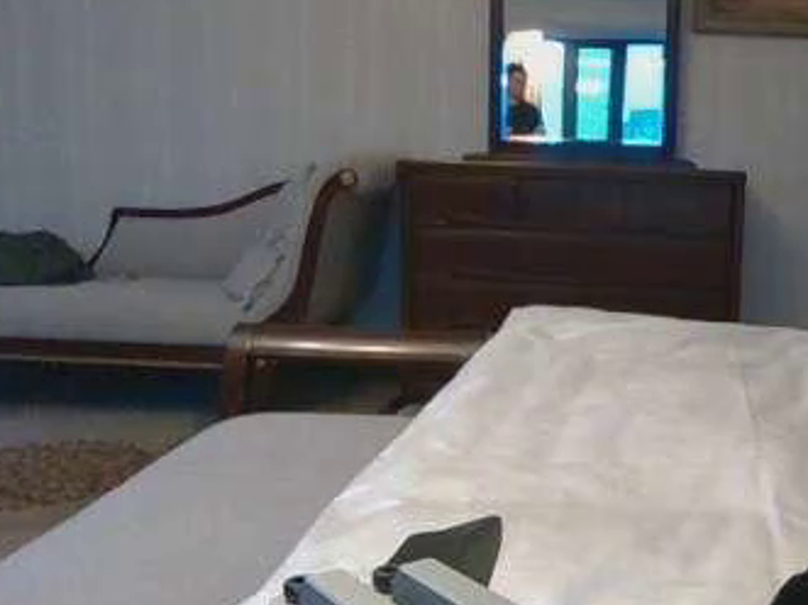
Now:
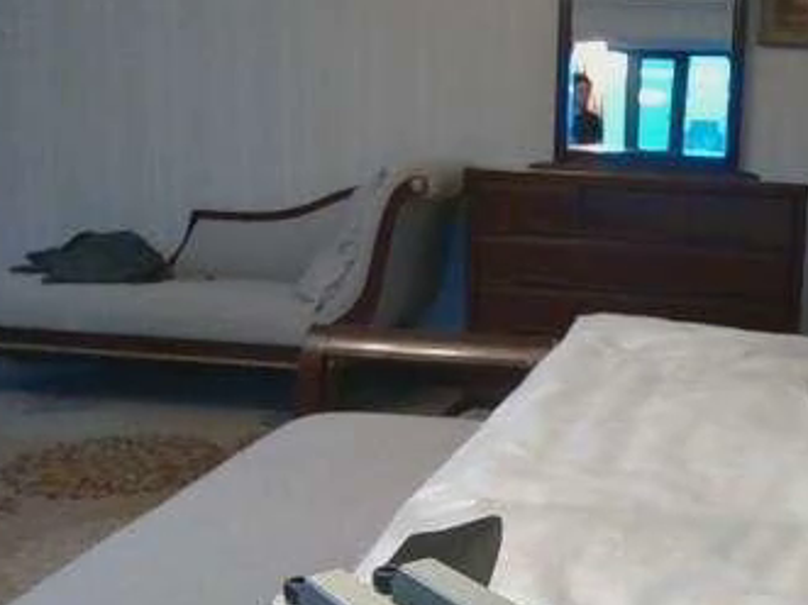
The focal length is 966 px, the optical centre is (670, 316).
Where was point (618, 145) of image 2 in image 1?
[556, 135]
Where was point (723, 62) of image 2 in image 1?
[658, 50]
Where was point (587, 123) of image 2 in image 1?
[523, 113]
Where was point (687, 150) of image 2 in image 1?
[625, 139]
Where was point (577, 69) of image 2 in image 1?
[511, 59]
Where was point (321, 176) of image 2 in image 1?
[246, 172]
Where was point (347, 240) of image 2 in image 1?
[276, 236]
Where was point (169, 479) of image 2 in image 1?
[91, 487]
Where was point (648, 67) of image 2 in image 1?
[584, 56]
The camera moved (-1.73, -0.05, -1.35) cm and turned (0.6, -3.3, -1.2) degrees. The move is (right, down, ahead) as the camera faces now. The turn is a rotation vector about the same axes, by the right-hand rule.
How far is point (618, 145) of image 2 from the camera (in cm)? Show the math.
Same point in image 1: (556, 135)
Lens distortion: small
With the camera's turn undone = (556, 135) rotated by (-0.6, 3.3, 1.2) degrees = (616, 145)
Disparity in x = 616 - 618 = -2 px, too small to triangulate
Depth ≈ 364.3 cm
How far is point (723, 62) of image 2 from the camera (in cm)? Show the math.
Same point in image 1: (658, 50)
Lens distortion: small
With the camera's turn undone = (658, 50) rotated by (-0.6, 3.3, 1.2) degrees = (719, 61)
Disparity in x = 719 - 723 = -4 px, too small to triangulate
Depth ≈ 358.0 cm
